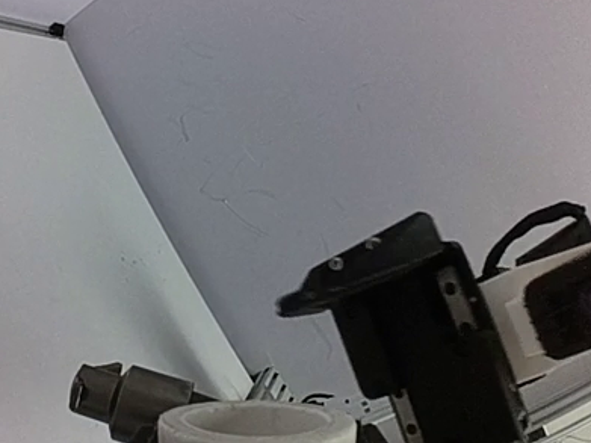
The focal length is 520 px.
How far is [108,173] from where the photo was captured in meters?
0.778

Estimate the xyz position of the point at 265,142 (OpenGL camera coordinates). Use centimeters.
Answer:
(-4.9, 12.9, -83.7)

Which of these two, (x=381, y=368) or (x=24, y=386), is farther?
(x=24, y=386)

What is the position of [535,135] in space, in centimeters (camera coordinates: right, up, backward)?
(38.4, 13.1, -75.3)

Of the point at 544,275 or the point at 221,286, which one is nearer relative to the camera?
the point at 544,275

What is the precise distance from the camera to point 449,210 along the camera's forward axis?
79.9 centimetres

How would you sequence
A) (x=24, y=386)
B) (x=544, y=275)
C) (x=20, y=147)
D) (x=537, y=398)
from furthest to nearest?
(x=537, y=398), (x=20, y=147), (x=24, y=386), (x=544, y=275)

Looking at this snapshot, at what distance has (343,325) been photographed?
247 mm

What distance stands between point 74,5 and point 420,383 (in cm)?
87.4

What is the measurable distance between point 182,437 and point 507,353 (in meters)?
0.173

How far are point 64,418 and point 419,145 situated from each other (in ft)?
2.063

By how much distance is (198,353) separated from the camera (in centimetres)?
77.0

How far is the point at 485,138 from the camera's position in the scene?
0.770 meters

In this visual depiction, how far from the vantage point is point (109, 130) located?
0.837 meters

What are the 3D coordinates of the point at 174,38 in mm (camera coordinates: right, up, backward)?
(-207, 314, -831)

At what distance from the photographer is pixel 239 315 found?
0.895 metres

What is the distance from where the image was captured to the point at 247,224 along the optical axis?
866 mm

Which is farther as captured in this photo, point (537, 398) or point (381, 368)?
point (537, 398)

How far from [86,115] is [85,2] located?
23.0cm

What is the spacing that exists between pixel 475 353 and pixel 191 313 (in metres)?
0.652

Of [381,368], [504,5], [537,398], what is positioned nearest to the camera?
[381,368]

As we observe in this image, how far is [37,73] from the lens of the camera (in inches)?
27.81

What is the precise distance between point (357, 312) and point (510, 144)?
62.9 centimetres
